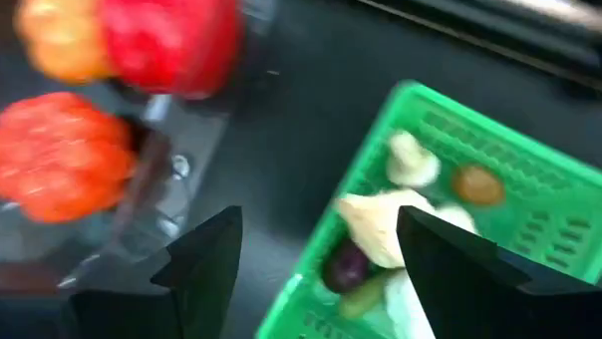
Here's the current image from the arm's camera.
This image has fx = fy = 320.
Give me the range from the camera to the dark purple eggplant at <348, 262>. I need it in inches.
Approximately 7.4 inches.

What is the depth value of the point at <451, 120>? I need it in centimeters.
16.4 centimeters, roughly.

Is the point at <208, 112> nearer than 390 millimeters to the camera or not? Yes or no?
yes

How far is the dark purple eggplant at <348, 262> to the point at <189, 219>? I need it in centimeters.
approx 11.6 centimeters

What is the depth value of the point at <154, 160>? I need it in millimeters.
Close to 237 millimeters.

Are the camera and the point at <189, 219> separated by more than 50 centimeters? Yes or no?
no

